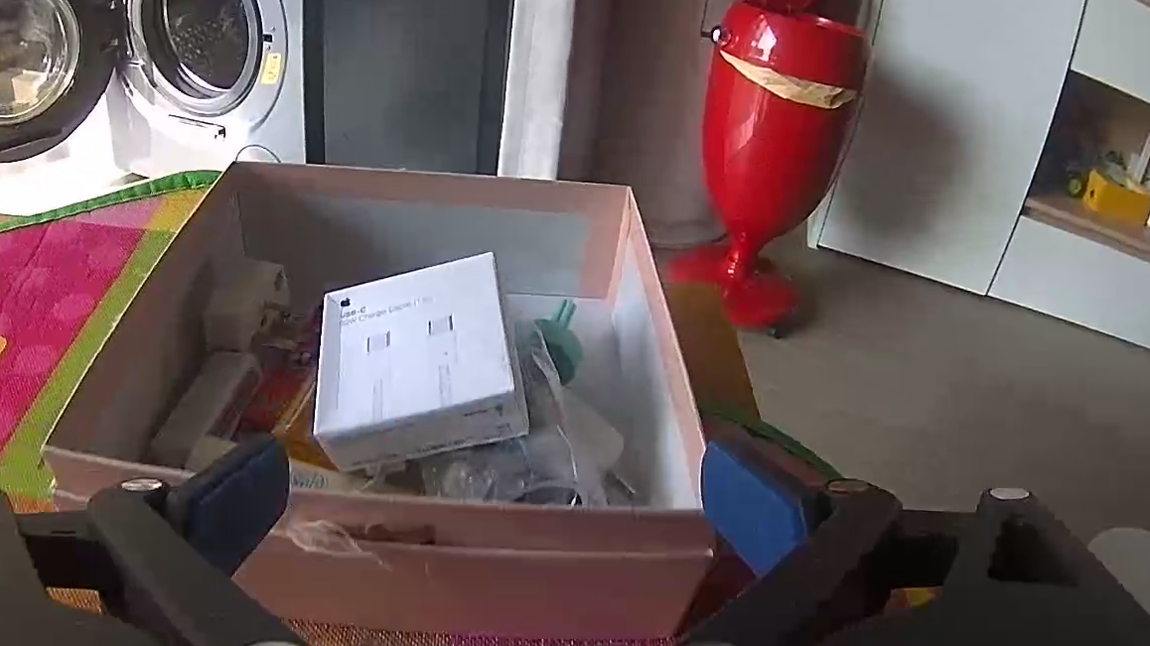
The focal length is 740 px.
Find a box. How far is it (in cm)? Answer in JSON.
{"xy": [419, 376], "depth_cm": 23.8}
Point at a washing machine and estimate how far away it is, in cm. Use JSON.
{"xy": [182, 18], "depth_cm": 147.9}
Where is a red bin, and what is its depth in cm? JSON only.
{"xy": [783, 71], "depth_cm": 99.6}
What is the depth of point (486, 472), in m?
0.232
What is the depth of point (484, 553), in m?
0.192
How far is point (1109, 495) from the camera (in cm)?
94.8
